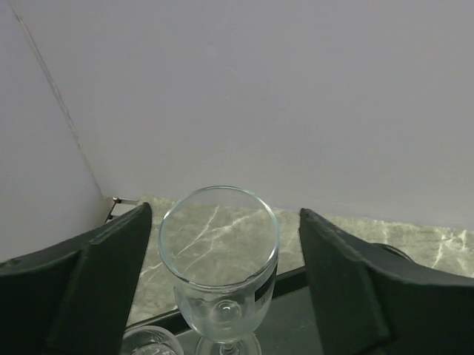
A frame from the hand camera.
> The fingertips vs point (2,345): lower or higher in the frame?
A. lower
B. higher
B
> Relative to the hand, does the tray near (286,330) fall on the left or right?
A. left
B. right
B
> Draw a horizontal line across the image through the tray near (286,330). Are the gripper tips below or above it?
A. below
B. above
B
